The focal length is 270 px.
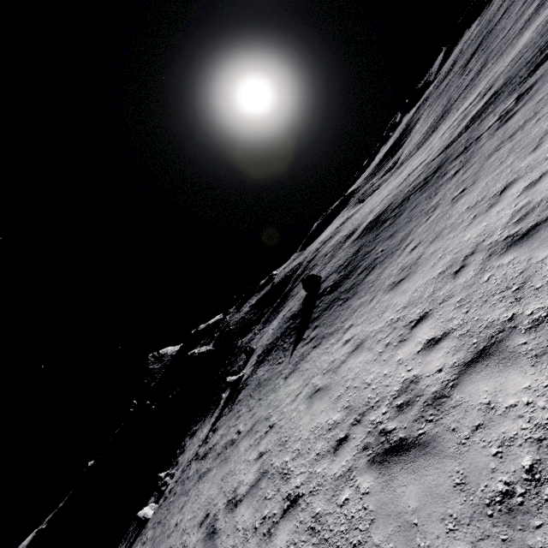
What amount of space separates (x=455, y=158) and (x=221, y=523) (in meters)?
16.6

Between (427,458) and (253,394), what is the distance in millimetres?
12601

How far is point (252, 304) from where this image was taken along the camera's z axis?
49719mm

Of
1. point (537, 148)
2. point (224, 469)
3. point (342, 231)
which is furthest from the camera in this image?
point (342, 231)

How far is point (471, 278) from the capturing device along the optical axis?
16.7 feet

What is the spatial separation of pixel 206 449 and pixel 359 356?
40.6ft

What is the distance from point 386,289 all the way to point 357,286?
349 cm

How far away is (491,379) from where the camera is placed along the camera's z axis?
3.07 metres

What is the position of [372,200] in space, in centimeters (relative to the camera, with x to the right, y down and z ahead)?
(1059, -784, 2934)

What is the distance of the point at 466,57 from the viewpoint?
40031mm

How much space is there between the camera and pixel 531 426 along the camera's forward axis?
235 cm

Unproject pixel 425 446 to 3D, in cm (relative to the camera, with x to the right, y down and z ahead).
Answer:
(175, 200, 317)

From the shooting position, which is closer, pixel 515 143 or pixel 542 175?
pixel 542 175

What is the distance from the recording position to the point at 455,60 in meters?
48.6

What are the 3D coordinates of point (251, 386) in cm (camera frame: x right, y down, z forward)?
(-136, 677, 1647)

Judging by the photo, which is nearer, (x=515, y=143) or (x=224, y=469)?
(x=515, y=143)

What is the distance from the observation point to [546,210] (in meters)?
4.55

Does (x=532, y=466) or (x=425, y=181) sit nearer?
(x=532, y=466)

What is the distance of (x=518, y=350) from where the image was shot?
304 centimetres

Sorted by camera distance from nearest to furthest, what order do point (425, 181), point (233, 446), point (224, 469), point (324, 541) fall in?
point (324, 541) → point (224, 469) → point (233, 446) → point (425, 181)

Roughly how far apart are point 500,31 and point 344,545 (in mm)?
45477

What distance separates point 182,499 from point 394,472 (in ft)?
39.4

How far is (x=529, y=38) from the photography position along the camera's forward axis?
17719 mm
